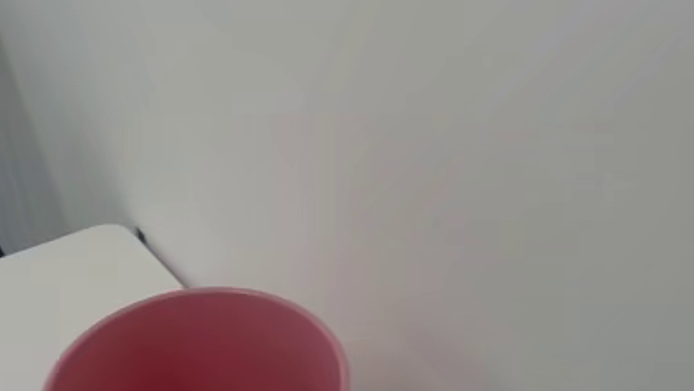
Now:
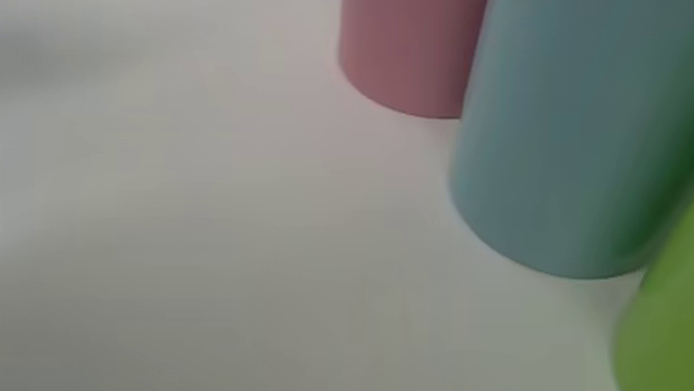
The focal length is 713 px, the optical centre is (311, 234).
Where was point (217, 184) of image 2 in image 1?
out of view
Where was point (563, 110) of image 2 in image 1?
out of view
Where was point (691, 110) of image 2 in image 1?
out of view
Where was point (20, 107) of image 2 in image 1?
out of view
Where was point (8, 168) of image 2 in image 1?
out of view
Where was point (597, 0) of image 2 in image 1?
out of view
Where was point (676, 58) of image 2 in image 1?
out of view
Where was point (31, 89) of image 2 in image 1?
out of view
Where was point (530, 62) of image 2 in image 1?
out of view
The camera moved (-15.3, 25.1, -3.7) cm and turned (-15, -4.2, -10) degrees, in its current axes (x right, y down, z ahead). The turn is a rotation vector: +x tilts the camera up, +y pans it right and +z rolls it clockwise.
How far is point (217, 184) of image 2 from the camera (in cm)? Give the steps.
In image 1: out of view, so can't triangulate
Depth ≈ 48.5 cm
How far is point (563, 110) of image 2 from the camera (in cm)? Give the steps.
In image 1: out of view, so can't triangulate
Depth ≈ 34.9 cm
